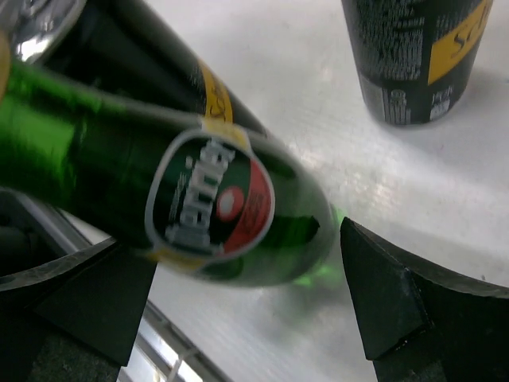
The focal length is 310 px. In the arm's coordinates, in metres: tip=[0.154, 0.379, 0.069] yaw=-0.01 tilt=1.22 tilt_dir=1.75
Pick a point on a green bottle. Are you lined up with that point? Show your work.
Green bottle: at (195, 190)
Where the gripper would land if lowered vertically: (249, 228)
Offset right in the image ≈ 0.020 m, ignoring height (the point only appears left of the landing spot because of the viewpoint)
Offset up in the image ≈ -0.002 m
Image right, in the arm's axes = (cos(yaw), sin(yaw)) = (cos(-0.01), sin(-0.01)) = (1.000, -0.010)
Image up, in the arm's axes = (-sin(yaw), cos(yaw)) = (0.010, 1.000)
Move = offset right × image right + offset up × image up = 0.020 × (1.000, -0.010) + (-0.002) × (0.010, 1.000) = (0.020, -0.002) m
Target = tip + move = (0.154, 0.379) + (0.020, -0.002) = (0.174, 0.377) m
Length of the move = √(0.020² + (-0.002)²) = 0.02010 m
Lined up (within 0.02 m)? 0.02010 ≥ 0.02, so no
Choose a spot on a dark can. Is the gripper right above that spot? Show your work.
Dark can: at (414, 47)
Where the gripper would land if lowered vertically: (249, 228)
Offset right in the image ≈ 0.079 m
Offset up in the image ≈ 0.062 m
Image right, in the arm's axes = (cos(yaw), sin(yaw)) = (cos(-0.01), sin(-0.01)) = (1.000, -0.010)
Image up, in the arm's axes = (-sin(yaw), cos(yaw)) = (0.010, 1.000)
Move = offset right × image right + offset up × image up = 0.079 × (1.000, -0.010) + 0.062 × (0.010, 1.000) = (0.080, 0.061) m
Target = tip + move = (0.154, 0.379) + (0.080, 0.061) = (0.234, 0.440) m
Length of the move = √(0.080² + 0.061²) = 0.101 m
Lined up (within 0.02 m)? 0.101 ≥ 0.02, so no
